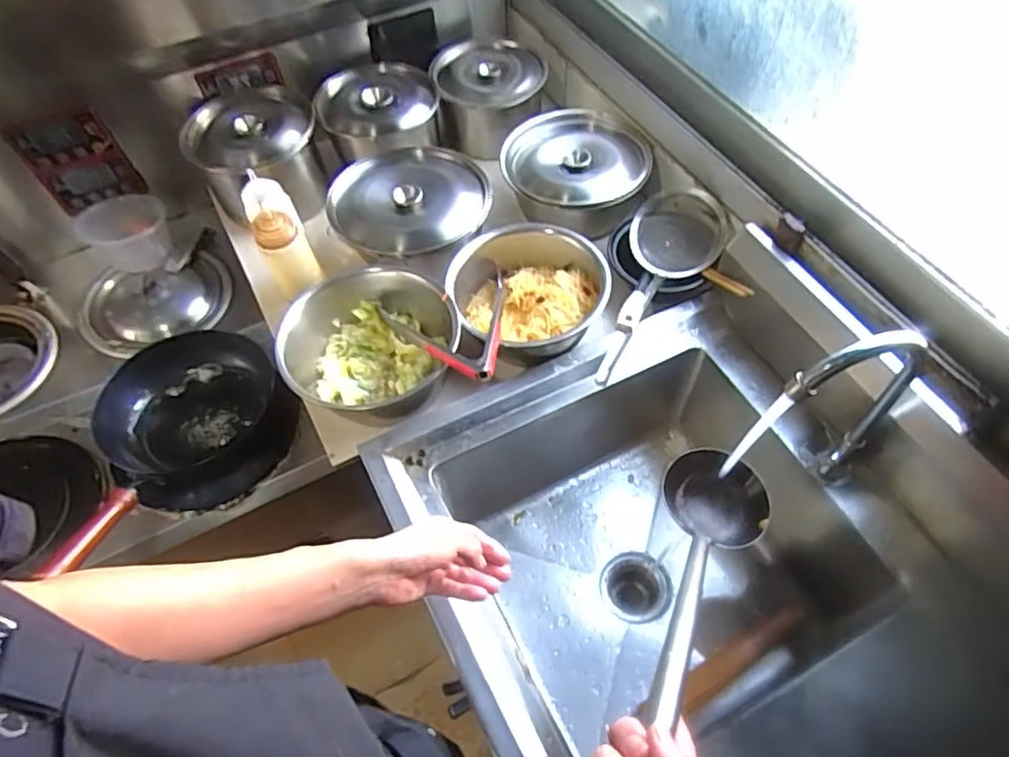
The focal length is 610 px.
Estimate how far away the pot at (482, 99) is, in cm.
115.0
